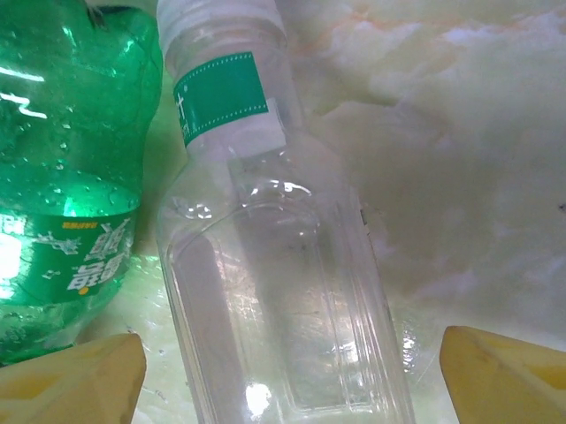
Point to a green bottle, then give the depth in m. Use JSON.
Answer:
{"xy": [71, 177], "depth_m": 0.107}

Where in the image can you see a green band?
(221,95)

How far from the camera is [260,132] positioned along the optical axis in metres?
0.095

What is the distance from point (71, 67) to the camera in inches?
4.00

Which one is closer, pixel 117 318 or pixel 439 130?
pixel 439 130

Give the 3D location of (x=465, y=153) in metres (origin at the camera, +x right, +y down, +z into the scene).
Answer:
(0.064, -0.021, 0.121)

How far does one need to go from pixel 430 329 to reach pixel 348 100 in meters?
0.093

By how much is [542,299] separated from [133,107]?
0.520 feet

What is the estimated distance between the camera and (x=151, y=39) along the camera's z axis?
11.5cm

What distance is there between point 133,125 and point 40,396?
0.087m

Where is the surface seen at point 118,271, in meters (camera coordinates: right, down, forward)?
(-0.066, 0.023, 0.136)

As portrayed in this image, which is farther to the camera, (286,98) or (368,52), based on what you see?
(368,52)

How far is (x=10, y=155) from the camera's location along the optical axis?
100 mm

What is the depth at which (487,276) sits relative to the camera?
0.124 m

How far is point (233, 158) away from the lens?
0.096 metres

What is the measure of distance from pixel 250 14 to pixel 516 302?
13.2 cm

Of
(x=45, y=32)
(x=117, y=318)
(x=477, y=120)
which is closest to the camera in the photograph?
(x=45, y=32)

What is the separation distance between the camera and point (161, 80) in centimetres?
12.6

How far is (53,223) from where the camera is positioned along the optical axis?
0.345 ft
